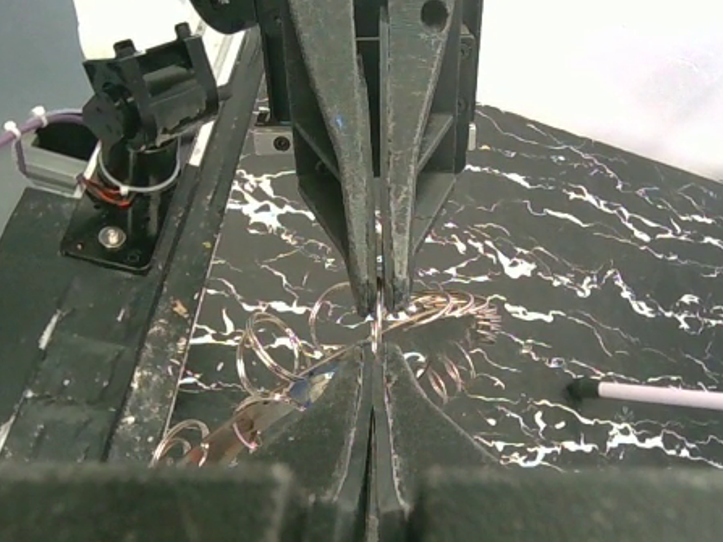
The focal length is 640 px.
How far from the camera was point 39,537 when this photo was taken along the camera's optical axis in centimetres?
3.1

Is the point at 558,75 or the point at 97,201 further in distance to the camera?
the point at 558,75

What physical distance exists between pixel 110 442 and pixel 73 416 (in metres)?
0.03

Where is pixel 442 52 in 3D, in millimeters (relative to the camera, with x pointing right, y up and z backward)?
(22, 59, -171)

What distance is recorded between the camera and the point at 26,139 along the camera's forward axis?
549 millimetres

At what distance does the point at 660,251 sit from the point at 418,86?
645mm

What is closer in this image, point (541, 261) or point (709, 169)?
point (541, 261)

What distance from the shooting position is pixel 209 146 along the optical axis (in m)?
0.61

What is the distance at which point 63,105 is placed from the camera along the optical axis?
1.904 ft

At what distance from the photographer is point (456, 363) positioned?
1.827 feet

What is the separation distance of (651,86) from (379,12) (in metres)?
0.71

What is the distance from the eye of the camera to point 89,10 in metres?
0.42

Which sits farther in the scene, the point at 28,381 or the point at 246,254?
the point at 246,254

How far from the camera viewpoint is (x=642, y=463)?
21.93 inches

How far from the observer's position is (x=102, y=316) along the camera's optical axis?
488 mm

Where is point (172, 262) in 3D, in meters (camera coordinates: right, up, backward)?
(-0.158, 0.007, -0.535)

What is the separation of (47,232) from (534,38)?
56.1 cm
